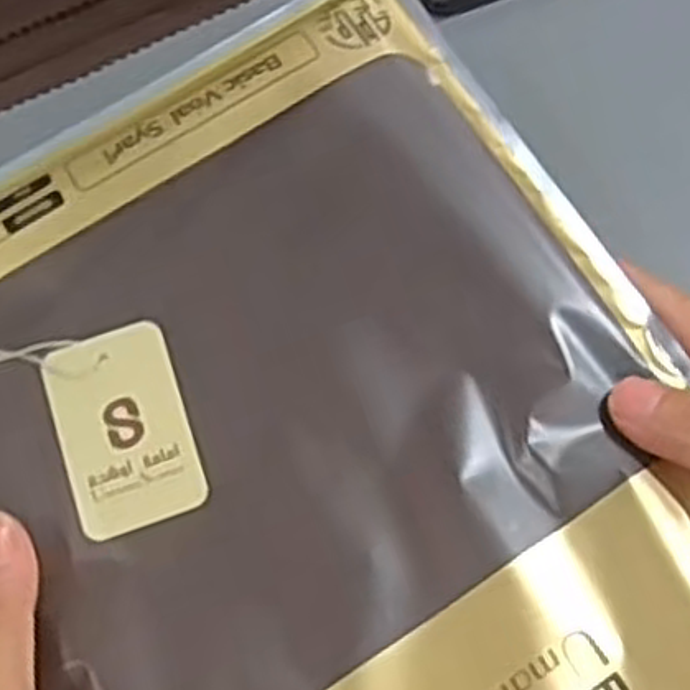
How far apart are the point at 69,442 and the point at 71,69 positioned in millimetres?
243

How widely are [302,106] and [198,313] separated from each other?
81 millimetres

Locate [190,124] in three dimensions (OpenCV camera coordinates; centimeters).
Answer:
(-5.2, -7.5, 36.2)

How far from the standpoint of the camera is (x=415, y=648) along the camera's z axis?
12.17 inches

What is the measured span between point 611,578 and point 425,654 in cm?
6.0

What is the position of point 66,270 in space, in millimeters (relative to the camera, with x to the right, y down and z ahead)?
(-91, -25, 354)

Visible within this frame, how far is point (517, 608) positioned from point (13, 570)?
0.490 ft

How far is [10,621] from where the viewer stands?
311mm

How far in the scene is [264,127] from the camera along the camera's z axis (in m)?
0.363

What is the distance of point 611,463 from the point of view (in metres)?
0.321

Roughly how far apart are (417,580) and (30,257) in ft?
0.540

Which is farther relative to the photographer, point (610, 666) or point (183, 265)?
point (183, 265)

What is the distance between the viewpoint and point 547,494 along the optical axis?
0.318m

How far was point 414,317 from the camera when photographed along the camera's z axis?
34.2 cm

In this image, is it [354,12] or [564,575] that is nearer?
[564,575]

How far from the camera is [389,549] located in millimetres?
321

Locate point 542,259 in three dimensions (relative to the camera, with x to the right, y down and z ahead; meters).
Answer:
(0.066, -0.029, 0.342)

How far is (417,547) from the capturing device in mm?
320

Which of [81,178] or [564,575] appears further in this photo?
[81,178]

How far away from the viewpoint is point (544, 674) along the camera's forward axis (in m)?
0.299

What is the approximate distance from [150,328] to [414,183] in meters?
0.100
